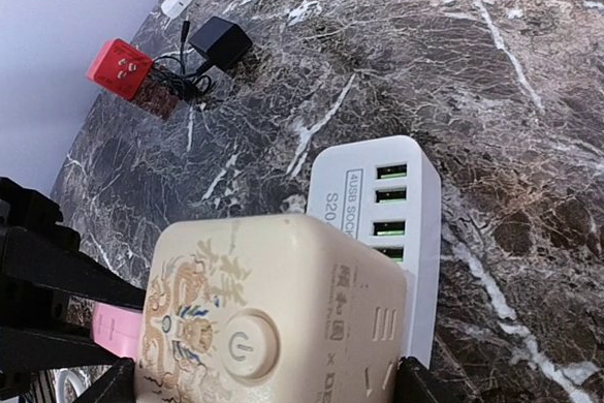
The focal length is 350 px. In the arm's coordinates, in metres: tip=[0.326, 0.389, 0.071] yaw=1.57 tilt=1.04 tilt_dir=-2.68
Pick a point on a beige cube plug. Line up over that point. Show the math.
Beige cube plug: at (269, 350)
Spot straight below the gripper: (269, 381)
Offset right in the picture ≈ 0.023 m
Offset up in the picture ≈ 0.008 m
Picture right, in the arm's axes = (cos(yaw), sin(yaw)) = (cos(1.57), sin(1.57)) = (0.001, 1.000)
Picture up, in the arm's axes = (-sin(yaw), cos(yaw)) = (-1.000, 0.001)
Move = offset right · picture right + offset up · picture up = 0.023 · (0.001, 1.000) + 0.008 · (-1.000, 0.001) = (-0.008, 0.023) m
Target = tip + move = (0.326, 0.389) + (-0.008, 0.023) = (0.318, 0.412) m
Distance to move = √((-0.008)² + 0.023²) = 0.024 m
Lined up to begin with (within 0.02 m)? 0.024 ≥ 0.02, so no
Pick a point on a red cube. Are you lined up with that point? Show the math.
Red cube: at (120, 68)
Spot straight below the gripper: (269, 381)
Offset right in the picture ≈ -0.248 m
Offset up in the picture ≈ 0.314 m
Picture right, in the arm's axes = (cos(yaw), sin(yaw)) = (cos(1.57), sin(1.57)) = (0.001, 1.000)
Picture up, in the arm's axes = (-sin(yaw), cos(yaw)) = (-1.000, 0.001)
Move = offset right · picture right + offset up · picture up = -0.248 · (0.001, 1.000) + 0.314 · (-1.000, 0.001) = (-0.314, -0.248) m
Target = tip + move = (0.326, 0.389) + (-0.314, -0.248) = (0.012, 0.141) m
Distance to move = √((-0.314)² + (-0.248)²) = 0.400 m
Lined up (within 0.02 m)? 0.400 ≥ 0.02, so no
